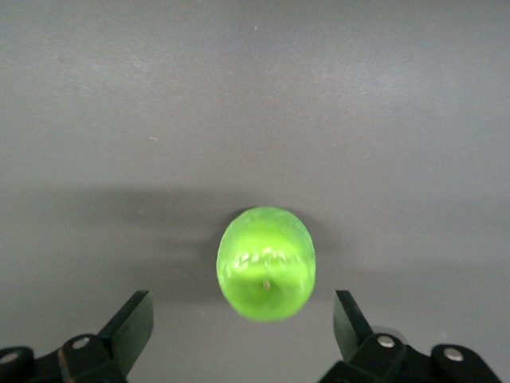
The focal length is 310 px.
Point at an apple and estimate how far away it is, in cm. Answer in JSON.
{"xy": [265, 263], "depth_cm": 17.7}
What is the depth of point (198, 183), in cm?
25.5
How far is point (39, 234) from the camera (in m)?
0.265
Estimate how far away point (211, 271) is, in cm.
26.8
